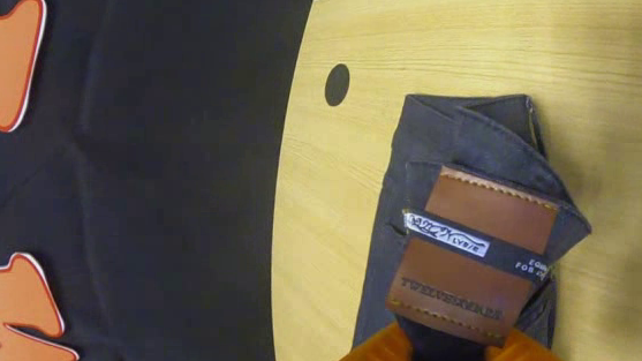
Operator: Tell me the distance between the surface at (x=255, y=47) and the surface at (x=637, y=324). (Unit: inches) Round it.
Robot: 22 inches
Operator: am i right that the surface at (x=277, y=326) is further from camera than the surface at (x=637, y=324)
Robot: yes
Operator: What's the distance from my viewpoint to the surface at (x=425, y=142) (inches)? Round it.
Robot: 12 inches
